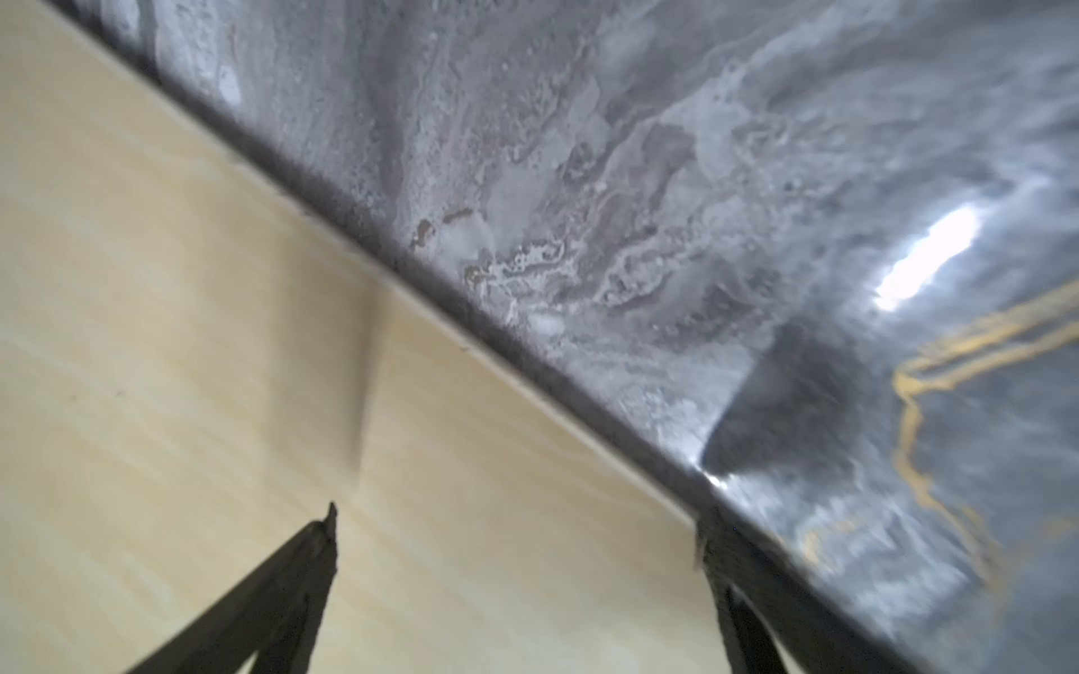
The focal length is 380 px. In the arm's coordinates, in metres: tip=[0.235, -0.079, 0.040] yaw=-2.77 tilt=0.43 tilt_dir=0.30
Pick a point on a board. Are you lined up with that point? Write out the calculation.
Board: at (200, 319)
Spot straight below the gripper: (567, 455)
Gap right in the picture: about -0.130 m
Gap up in the picture: about 0.031 m
Picture right, in the arm's axes = (cos(yaw), sin(yaw)) = (cos(-2.77), sin(-2.77)) = (-0.932, -0.363)
Picture up, in the arm's axes = (-sin(yaw), cos(yaw)) = (0.363, -0.932)
Move = gap right * picture right + gap up * picture up = -0.130 * (-0.932, -0.363) + 0.031 * (0.363, -0.932) = (0.132, 0.018) m
Goal = tip + move = (0.235, -0.079) + (0.132, 0.018) = (0.367, -0.061) m
Distance to move = sqrt(0.132^2 + 0.018^2) = 0.133 m
Lined up (within 0.02 m)? 0.133 >= 0.02, so no
